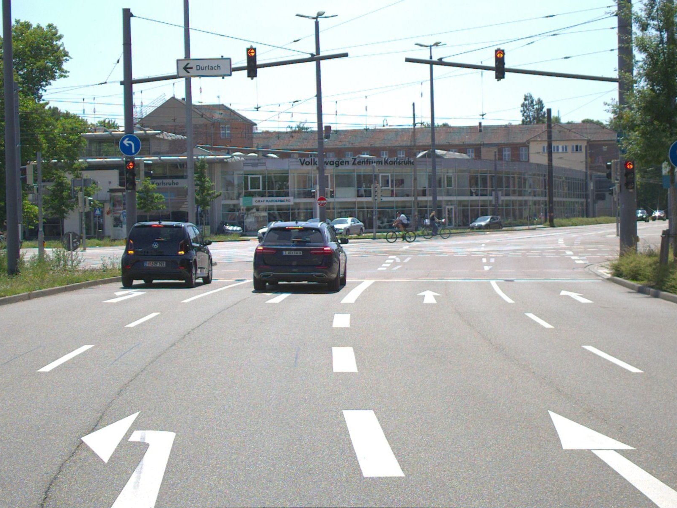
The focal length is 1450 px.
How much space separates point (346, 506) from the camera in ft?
25.9

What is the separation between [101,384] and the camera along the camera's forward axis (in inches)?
536

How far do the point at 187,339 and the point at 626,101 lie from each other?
17.6 metres

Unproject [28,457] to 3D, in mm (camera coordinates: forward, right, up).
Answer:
(9536, -2042, -1333)

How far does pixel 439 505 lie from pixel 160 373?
22.8 ft

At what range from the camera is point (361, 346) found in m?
17.7

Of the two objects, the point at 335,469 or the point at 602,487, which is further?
the point at 335,469

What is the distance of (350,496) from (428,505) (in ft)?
1.78

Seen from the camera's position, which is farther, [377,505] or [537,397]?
[537,397]

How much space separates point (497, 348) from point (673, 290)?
1204 centimetres

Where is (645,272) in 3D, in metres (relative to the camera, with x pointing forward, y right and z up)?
(34.59, 7.31, -0.43)

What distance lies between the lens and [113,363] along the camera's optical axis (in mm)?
15407

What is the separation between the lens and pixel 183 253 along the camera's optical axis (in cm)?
3195

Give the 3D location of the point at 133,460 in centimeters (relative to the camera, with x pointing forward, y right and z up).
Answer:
(941, -133, -133)

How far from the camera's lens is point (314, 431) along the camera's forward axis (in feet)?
35.5

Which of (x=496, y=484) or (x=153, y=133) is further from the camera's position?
(x=153, y=133)

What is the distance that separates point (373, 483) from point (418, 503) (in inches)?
27.5

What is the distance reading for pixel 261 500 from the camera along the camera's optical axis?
811cm

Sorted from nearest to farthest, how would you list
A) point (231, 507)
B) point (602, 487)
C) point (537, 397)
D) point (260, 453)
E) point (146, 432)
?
point (231, 507)
point (602, 487)
point (260, 453)
point (146, 432)
point (537, 397)

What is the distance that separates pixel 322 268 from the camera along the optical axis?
30320 millimetres

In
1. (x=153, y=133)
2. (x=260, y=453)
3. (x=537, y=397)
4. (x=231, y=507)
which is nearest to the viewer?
(x=231, y=507)

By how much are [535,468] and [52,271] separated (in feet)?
76.8

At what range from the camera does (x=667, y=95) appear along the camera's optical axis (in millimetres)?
31091
